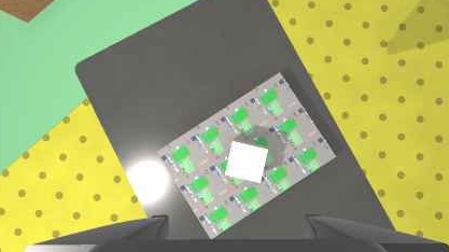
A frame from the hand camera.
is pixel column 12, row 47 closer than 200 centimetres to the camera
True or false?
true

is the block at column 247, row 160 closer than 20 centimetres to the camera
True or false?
false

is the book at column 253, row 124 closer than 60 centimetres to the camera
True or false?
true

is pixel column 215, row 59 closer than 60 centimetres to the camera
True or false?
true

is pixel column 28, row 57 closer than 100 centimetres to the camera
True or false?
false

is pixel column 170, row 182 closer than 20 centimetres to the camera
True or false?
false

